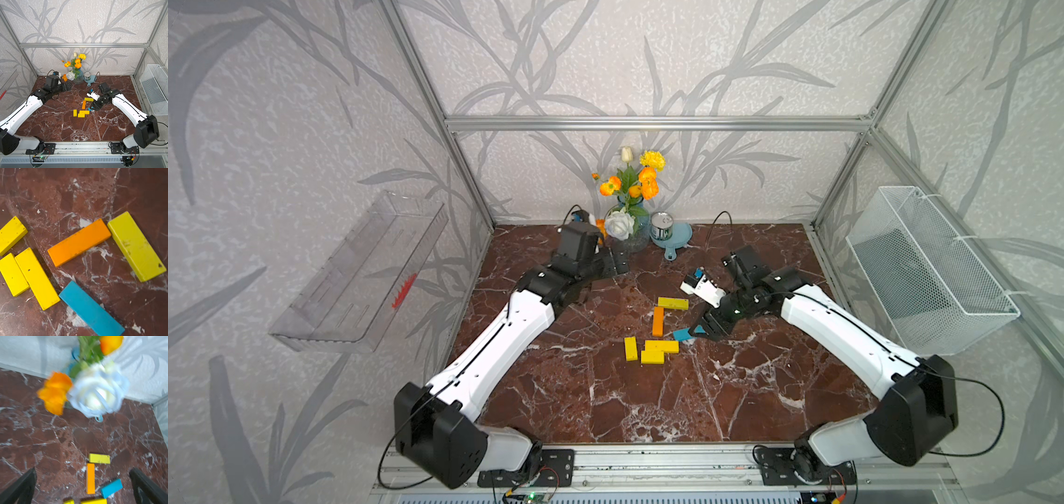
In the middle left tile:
State how much farther from the camera the spot at (135, 194) is than the blue bar at (91, 313). (in m) Tell me briefly.
About 0.059 meters.
What's the distance to the spot at (92, 242) from the camera position? (in m) Tell me briefly.
Depth: 0.262 meters.
Camera-to-spot at (111, 321) range? (in m) Tell me briefly.
Approximately 0.239 meters.
